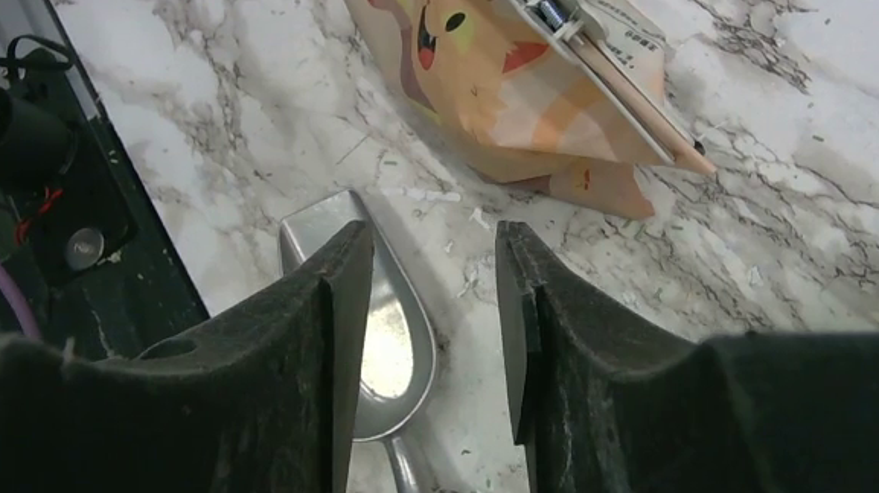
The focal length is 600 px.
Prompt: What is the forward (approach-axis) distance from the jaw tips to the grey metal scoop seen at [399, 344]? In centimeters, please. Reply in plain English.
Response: The along-axis distance from the fingertips to the grey metal scoop seen at [399, 344] works out to 5.6 cm.

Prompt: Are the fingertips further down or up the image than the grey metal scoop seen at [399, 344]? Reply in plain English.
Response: In the image, the fingertips appear further up.

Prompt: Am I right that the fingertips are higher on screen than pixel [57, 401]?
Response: Yes.

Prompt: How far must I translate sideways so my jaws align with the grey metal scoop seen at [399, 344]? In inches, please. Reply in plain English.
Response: The sideways correction needed to align the end effector with the grey metal scoop seen at [399, 344] is 1.1 in left.

